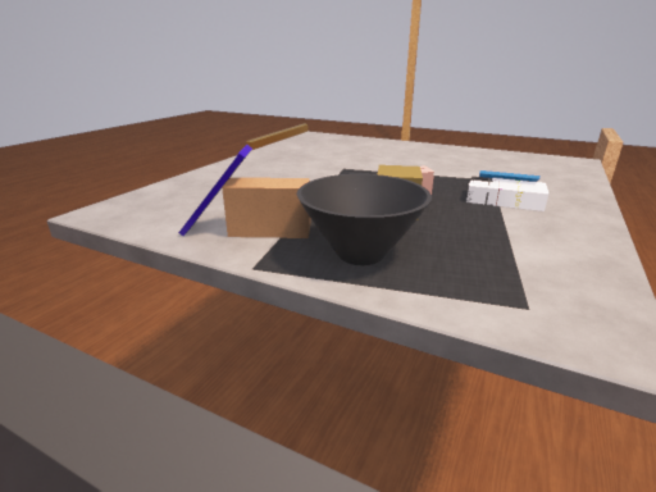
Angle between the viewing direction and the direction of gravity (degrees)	64 deg
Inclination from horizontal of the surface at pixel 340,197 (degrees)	59 deg
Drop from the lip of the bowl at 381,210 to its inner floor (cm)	7.2 centimetres
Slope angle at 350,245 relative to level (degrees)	58 deg
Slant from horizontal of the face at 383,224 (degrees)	62 deg
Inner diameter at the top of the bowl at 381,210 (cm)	13.7 centimetres
